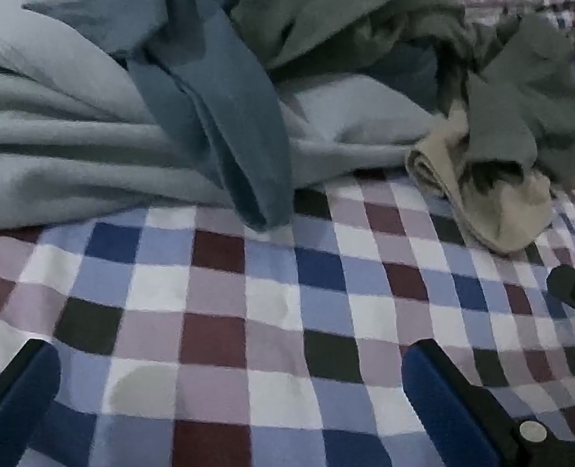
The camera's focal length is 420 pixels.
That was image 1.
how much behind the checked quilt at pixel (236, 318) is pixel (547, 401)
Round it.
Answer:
Approximately 1in
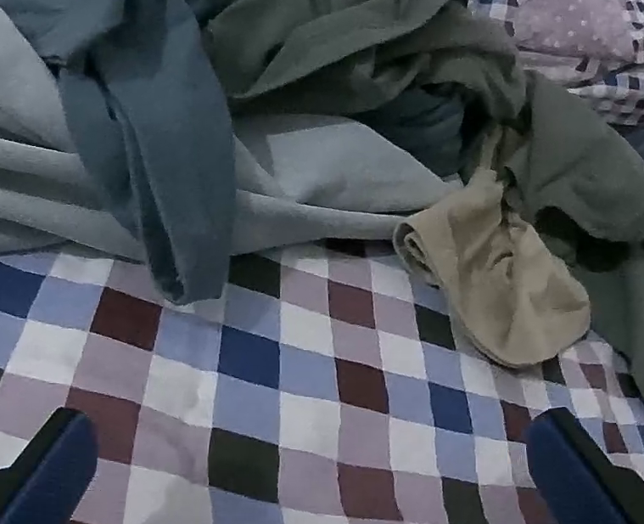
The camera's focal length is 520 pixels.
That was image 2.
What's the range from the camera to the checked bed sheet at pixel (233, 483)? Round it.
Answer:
Approximately 6in
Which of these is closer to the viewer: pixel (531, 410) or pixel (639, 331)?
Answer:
Pixel (531, 410)
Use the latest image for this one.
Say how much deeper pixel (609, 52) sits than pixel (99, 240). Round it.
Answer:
Approximately 21in
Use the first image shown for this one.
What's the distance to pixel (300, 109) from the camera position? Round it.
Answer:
Approximately 10in
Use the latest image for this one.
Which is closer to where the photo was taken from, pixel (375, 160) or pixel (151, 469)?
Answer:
Pixel (151, 469)
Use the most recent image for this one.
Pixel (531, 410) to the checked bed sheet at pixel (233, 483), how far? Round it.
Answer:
Approximately 7in
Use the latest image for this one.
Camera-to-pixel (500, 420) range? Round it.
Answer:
Approximately 10in
